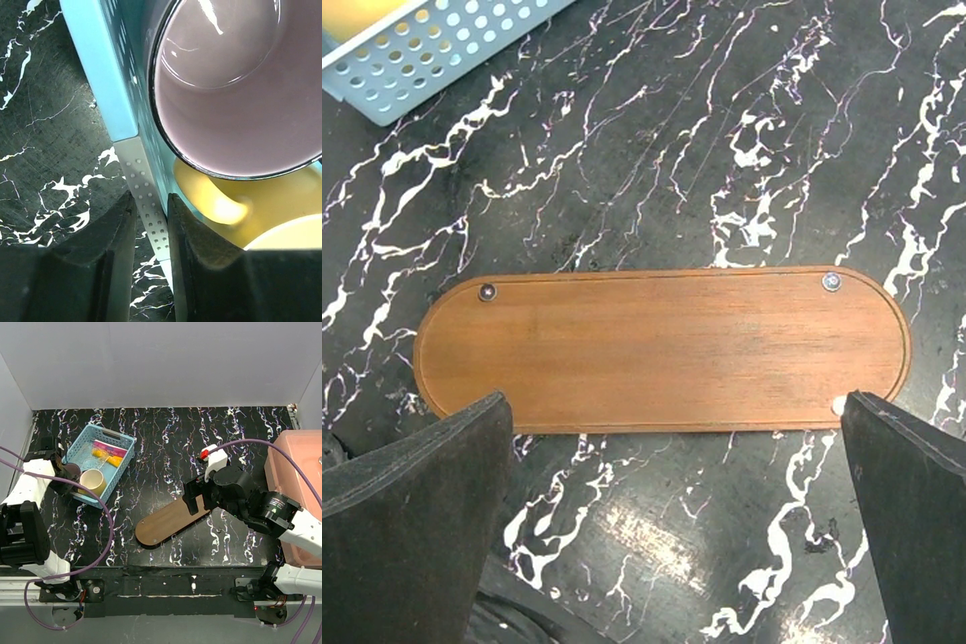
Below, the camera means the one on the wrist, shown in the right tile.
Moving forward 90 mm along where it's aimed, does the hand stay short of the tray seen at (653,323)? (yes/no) Yes.
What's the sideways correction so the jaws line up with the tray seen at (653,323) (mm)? The left/right gap between the gripper fingers and the tray seen at (653,323) measures 16 mm to the left.
